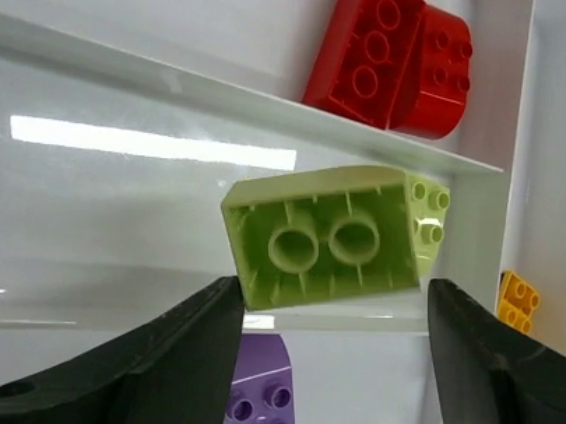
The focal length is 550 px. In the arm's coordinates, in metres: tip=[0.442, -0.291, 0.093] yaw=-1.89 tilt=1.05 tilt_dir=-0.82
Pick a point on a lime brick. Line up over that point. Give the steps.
Lime brick: at (333, 238)
Going straight down, the gripper lands at: (342, 289)
Offset right in the image: about -0.015 m
Offset up in the image: about 0.015 m
Image right, in the arm's axes = (cos(yaw), sin(yaw)) = (cos(-1.89), sin(-1.89)) = (-0.314, -0.949)
Image up, in the arm's axes = (-sin(yaw), cos(yaw)) = (0.949, -0.314)
Move = offset right * image right + offset up * image up = -0.015 * (-0.314, -0.949) + 0.015 * (0.949, -0.314) = (0.019, 0.010) m
Target = tip + move = (0.442, -0.291) + (0.019, 0.010) = (0.461, -0.281) m
Distance to move = sqrt(0.019^2 + 0.010^2) = 0.021 m
Lined up before the move (within 0.02 m)? 0.021 >= 0.02, so no
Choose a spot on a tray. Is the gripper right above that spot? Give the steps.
Tray: at (556, 167)
Going straight down, the gripper lands at: (342, 289)
Offset right in the image: about 0.200 m
Offset up in the image: about 0.047 m
Image right, in the arm's axes = (cos(yaw), sin(yaw)) = (cos(-1.89), sin(-1.89)) = (-0.314, -0.949)
Image up, in the arm's axes = (-sin(yaw), cos(yaw)) = (0.949, -0.314)
Move = offset right * image right + offset up * image up = 0.200 * (-0.314, -0.949) + 0.047 * (0.949, -0.314) = (-0.018, -0.205) m
Target = tip + move = (0.442, -0.291) + (-0.018, -0.205) = (0.424, -0.496) m
Distance to move = sqrt((-0.018)^2 + (-0.205)^2) = 0.206 m
Lined up (within 0.02 m)? 0.206 >= 0.02, so no
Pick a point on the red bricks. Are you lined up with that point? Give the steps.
Red bricks: at (389, 46)
Going straight down, the gripper lands at: (342, 289)
Offset right in the image: about 0.063 m
Offset up in the image: about 0.090 m
Image right, in the arm's axes = (cos(yaw), sin(yaw)) = (cos(-1.89), sin(-1.89)) = (-0.314, -0.949)
Image up, in the arm's axes = (-sin(yaw), cos(yaw)) = (0.949, -0.314)
Move = offset right * image right + offset up * image up = 0.063 * (-0.314, -0.949) + 0.090 * (0.949, -0.314) = (0.066, -0.088) m
Target = tip + move = (0.442, -0.291) + (0.066, -0.088) = (0.508, -0.379) m
Distance to move = sqrt(0.066^2 + (-0.088)^2) = 0.110 m
Lined up (within 0.02 m)? 0.110 >= 0.02, so no
